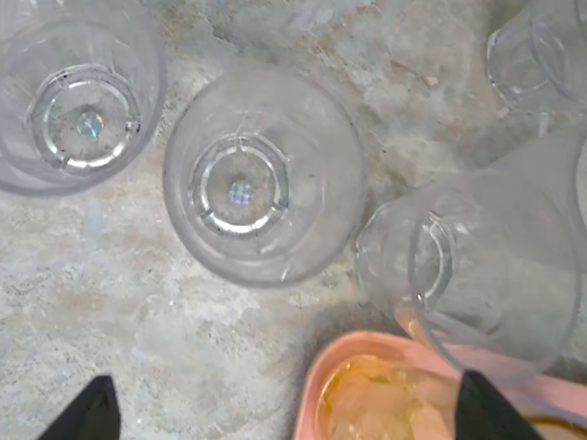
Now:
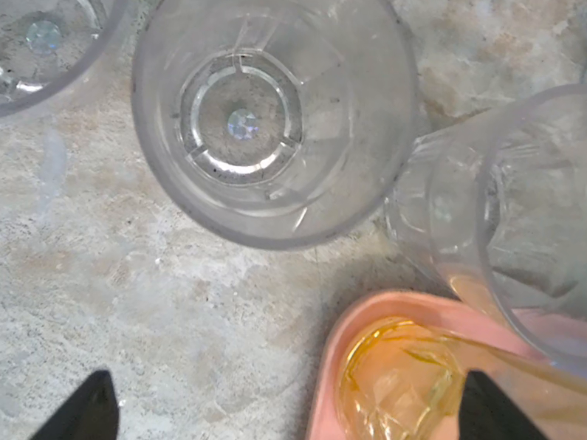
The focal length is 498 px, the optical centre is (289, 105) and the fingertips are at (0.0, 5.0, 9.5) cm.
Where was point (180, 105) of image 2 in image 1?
[193, 177]
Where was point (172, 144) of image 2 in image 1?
[186, 208]
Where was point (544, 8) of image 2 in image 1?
[489, 97]
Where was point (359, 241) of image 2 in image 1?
[335, 289]
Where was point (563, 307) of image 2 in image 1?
[492, 343]
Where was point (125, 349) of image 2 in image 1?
[143, 375]
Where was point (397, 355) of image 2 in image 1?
[366, 384]
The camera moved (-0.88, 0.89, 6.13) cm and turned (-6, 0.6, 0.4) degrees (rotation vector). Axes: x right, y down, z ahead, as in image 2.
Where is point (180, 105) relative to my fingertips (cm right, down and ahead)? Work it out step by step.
Match in image 1: (193, 177)
Lens distortion: small, but non-square pixels can throw off triangulation
Estimated depth ≈ 21.9 cm
Right of the camera = (x - centre x) × depth / focal length = (180 - 289) × 21.9 / 498 = -4.8 cm
Down from the camera = (y - centre y) × depth / focal length = (105 - 105) × 21.9 / 498 = 0.0 cm
From the fingertips = (right, down, depth) - fingertips = (-4.8, 0.0, 21.9) - (0.0, 5.0, 9.5) = (-4.8, -5.0, 12.4) cm
Between the fingers? no
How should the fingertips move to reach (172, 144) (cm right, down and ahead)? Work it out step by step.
Match in image 1: (186, 208)
Lens distortion: small, but non-square pixels can throw off triangulation
Estimated depth ≈ 14.3 cm
Right of the camera = (x - centre x) × depth / focal length = (172 - 289) × 14.3 / 498 = -3.4 cm
Down from the camera = (y - centre y) × depth / focal length = (144 - 105) × 14.3 / 498 = 1.1 cm
From the fingertips = (right, down, depth) - fingertips = (-3.4, 1.1, 14.3) - (0.0, 5.0, 9.5) = (-3.4, -3.9, 4.8) cm
Between the fingers? no
